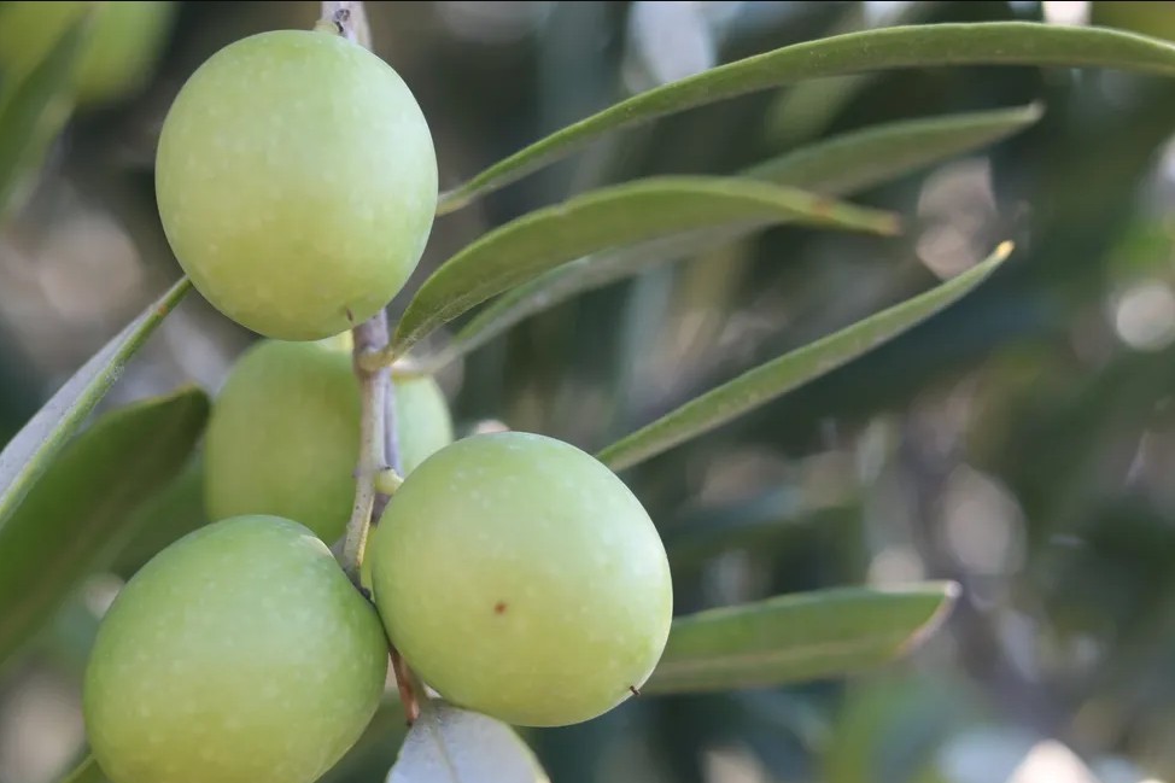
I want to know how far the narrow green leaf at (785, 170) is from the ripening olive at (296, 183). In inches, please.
2
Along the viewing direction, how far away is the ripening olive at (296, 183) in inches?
5
